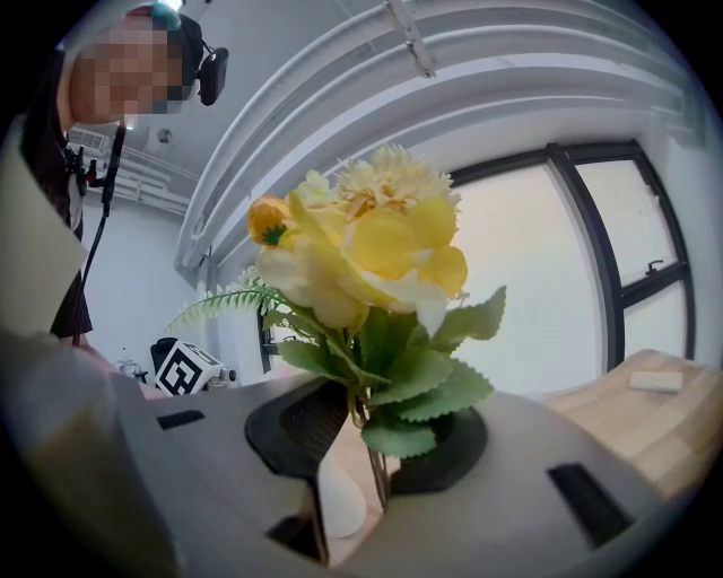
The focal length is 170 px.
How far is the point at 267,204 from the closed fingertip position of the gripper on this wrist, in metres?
0.128

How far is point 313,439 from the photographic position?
0.217 ft

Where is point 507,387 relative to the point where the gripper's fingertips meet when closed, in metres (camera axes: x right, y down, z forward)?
(0.743, 0.474, 0.529)

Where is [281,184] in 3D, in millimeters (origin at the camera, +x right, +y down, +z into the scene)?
(-543, -669, 977)

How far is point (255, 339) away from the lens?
5.094 feet

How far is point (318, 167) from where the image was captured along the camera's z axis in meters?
0.911

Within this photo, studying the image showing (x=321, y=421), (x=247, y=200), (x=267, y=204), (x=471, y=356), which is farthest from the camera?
(x=247, y=200)

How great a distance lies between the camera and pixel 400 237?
8.1 centimetres

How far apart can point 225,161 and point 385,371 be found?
121.0cm

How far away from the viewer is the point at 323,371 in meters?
0.080

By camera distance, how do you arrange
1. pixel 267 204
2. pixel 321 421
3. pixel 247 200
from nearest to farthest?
1. pixel 321 421
2. pixel 267 204
3. pixel 247 200

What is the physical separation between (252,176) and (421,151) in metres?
0.960

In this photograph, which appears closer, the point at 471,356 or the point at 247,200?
the point at 471,356

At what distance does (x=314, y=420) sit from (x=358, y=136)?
3.619 feet

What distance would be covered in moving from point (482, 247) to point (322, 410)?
3.216 feet

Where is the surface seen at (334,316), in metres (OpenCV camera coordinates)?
(-0.014, 0.016, 0.082)

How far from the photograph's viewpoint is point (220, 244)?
1500 mm

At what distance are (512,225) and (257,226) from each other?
1067mm

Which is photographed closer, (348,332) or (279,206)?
(348,332)

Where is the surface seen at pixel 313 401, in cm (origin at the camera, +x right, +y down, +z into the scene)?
(-2.3, 5.3, 6.7)

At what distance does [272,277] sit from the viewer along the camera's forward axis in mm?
80

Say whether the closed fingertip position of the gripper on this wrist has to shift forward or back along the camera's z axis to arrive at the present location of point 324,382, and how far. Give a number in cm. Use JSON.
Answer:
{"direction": "back", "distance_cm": 2.9}

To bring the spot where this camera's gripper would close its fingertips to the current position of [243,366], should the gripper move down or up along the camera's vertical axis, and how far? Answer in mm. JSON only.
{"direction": "down", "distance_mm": 763}

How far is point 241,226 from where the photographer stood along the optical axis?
129.4 cm

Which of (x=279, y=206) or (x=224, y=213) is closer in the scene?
(x=279, y=206)

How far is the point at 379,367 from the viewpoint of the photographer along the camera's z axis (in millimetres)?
85

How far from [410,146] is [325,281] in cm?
86.2
